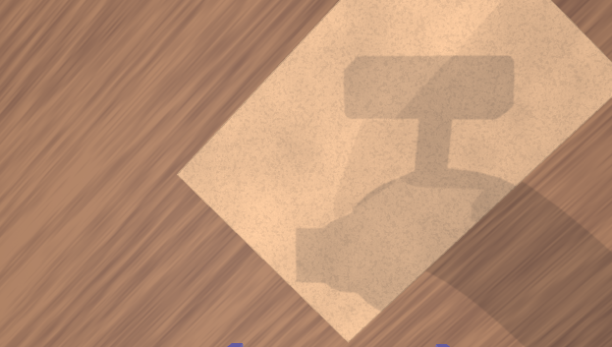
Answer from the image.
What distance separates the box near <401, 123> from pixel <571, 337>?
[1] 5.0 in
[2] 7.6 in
2
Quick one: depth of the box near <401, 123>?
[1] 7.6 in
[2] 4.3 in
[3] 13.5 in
1
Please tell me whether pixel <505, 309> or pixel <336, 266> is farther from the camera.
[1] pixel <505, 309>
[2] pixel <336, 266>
1
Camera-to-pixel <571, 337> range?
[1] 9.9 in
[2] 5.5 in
1
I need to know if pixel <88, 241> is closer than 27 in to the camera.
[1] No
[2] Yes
2
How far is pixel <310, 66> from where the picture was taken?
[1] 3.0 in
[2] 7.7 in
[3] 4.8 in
2
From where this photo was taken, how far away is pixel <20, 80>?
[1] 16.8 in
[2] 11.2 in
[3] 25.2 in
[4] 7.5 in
2
